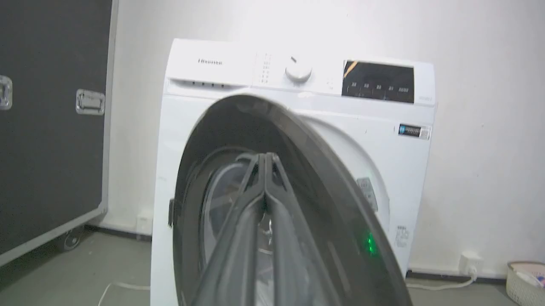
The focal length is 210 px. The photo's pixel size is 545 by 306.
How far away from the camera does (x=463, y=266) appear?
3.145ft

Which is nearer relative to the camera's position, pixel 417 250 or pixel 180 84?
pixel 180 84

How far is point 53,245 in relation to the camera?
38.22 inches

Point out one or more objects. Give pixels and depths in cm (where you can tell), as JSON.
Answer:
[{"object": "door", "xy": [323, 178]}, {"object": "black case", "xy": [47, 127], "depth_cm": 77.7}]

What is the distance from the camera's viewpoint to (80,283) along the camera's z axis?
78.0cm

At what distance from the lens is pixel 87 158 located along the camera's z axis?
972 mm

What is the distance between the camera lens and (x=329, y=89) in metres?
0.449

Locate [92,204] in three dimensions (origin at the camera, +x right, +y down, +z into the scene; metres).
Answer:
(-0.907, 0.287, 1.027)

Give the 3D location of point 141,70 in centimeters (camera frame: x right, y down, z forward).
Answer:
(-66.1, -39.9, 104.1)

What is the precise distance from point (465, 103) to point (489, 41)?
1.007 feet

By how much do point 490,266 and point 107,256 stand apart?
1879 mm

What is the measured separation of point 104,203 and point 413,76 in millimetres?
1441

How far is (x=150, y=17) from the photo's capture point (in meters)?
1.015

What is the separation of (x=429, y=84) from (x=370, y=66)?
0.132 meters

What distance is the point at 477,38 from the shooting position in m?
0.886

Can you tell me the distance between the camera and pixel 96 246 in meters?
1.014

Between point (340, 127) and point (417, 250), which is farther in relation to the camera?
point (417, 250)

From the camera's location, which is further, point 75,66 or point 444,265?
point 444,265
